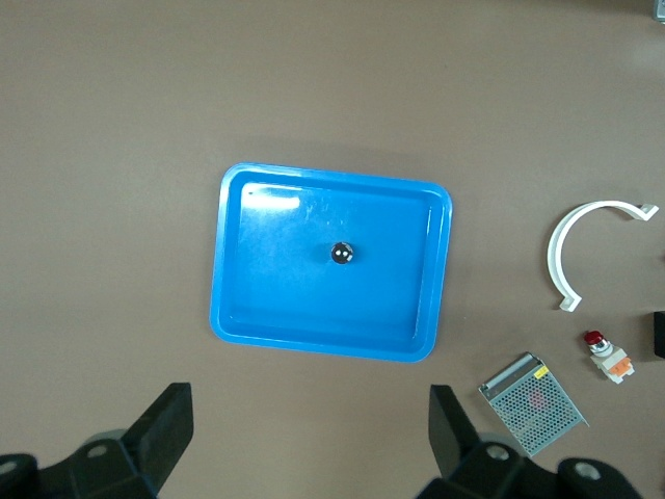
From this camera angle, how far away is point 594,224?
0.609 meters

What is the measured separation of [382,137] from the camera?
600mm

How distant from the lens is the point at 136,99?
0.595m

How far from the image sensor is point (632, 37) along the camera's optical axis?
0.591 m

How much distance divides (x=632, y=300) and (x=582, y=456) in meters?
0.259

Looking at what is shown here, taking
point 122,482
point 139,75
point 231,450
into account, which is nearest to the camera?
point 122,482

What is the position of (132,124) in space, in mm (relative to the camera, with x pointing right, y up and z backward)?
(-304, 194, -598)

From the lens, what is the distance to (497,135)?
0.600 m

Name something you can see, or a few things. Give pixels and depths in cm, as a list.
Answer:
- blue plastic tray (242, 313): 61.5 cm
- tiny black cylinder capacitor (343, 253): 55.6 cm

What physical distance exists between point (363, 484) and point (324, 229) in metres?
0.410

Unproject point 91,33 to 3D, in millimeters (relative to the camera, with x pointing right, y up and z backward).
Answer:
(-360, 325, -589)

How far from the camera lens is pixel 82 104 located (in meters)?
0.596

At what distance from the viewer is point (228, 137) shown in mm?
599

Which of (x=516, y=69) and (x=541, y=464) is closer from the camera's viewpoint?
(x=516, y=69)

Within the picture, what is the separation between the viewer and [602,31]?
590 millimetres

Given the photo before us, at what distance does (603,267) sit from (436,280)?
0.265 metres

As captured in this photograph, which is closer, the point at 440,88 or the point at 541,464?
the point at 440,88

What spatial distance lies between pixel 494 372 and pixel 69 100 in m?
0.766
